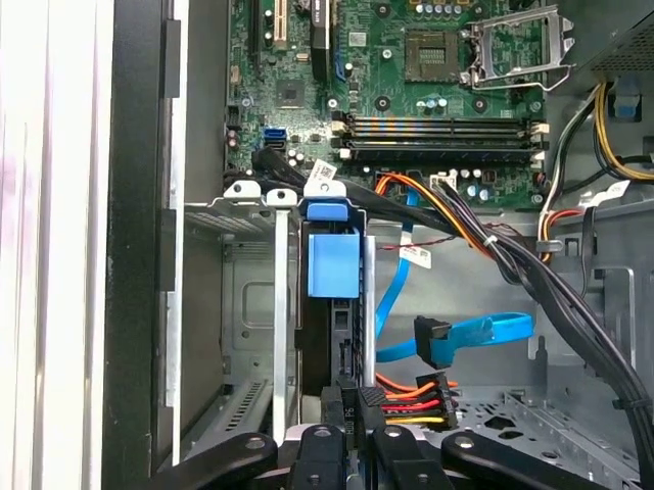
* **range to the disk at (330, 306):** 0.170 meters.
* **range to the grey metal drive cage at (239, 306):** 0.320 meters.
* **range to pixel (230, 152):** 0.309 meters.
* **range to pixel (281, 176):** 0.254 meters.
